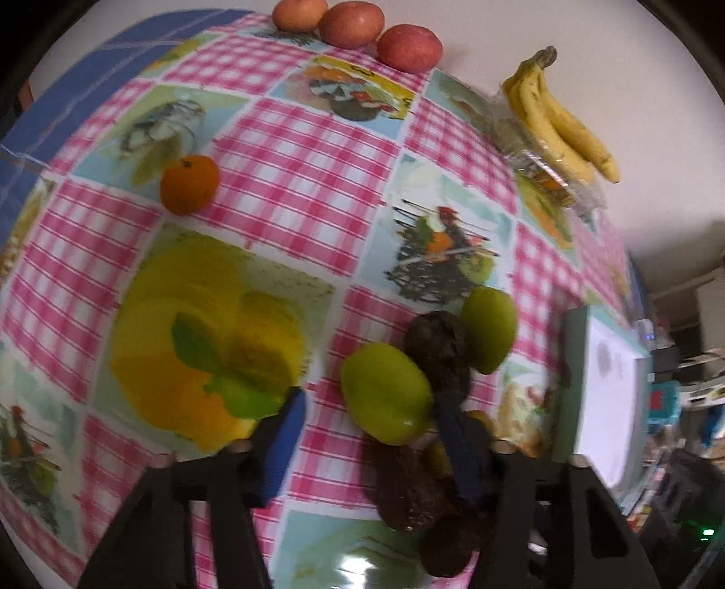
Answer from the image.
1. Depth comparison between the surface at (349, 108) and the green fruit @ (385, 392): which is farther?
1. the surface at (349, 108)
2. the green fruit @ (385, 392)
1
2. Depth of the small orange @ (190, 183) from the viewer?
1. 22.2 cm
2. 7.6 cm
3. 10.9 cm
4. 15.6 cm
3
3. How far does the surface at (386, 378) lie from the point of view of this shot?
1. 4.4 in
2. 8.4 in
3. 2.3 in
1
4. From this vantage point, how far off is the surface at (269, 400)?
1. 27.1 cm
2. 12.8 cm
2
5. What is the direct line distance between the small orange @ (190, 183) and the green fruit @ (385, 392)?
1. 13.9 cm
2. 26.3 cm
1
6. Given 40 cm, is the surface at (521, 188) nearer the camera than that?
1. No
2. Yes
2
